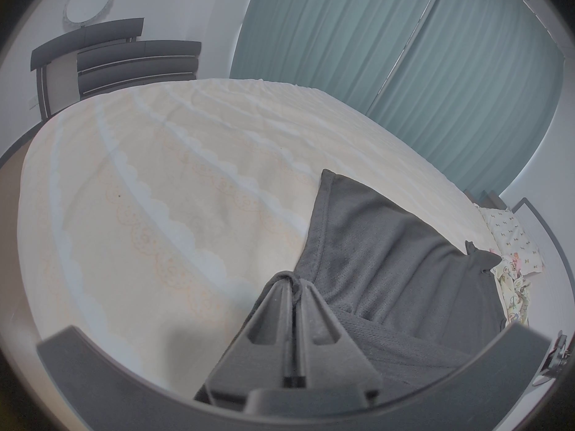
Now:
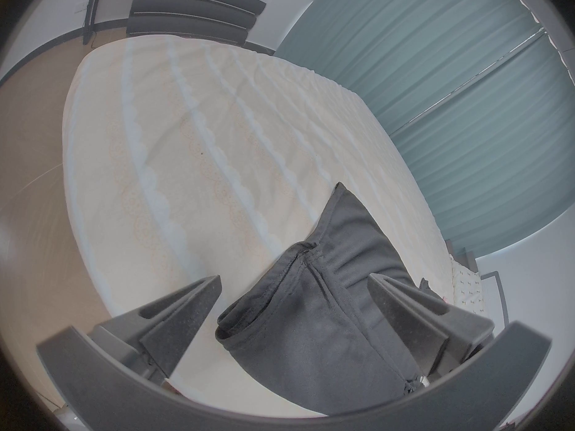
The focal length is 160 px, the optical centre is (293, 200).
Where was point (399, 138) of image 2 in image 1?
[376, 113]
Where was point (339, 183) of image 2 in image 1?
[324, 171]
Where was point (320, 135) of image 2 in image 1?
[282, 129]
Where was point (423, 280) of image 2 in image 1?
[467, 242]
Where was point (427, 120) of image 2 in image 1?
[393, 85]
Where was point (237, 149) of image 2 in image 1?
[165, 176]
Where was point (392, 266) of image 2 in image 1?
[433, 246]
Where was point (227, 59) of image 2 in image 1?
[159, 94]
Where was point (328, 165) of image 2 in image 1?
[302, 155]
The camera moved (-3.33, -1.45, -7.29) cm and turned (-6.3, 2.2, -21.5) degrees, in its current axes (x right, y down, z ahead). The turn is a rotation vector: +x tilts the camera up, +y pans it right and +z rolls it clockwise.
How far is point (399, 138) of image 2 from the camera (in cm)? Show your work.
Same point in image 1: (376, 113)
Lens distortion: too large to triangulate
Depth ~ 125.1 cm
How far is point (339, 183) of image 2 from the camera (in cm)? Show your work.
Same point in image 1: (324, 171)
Lens distortion: small
Corrected for the turn = (324, 171) rotated by (6.3, -2.2, 21.5) degrees = (330, 166)
Disparity in y = 166 - 183 = -17 px
Pixels from centre = 166 - 200 = -34 px
Depth = (focal length * move down - pixels from centre * move ahead) / disparity = (160 * (-1.45) - (-34) * (-7.29)) / (-17) = (-232 - 247.86) / (-17) = -479.86 / (-17) = 28.2 cm
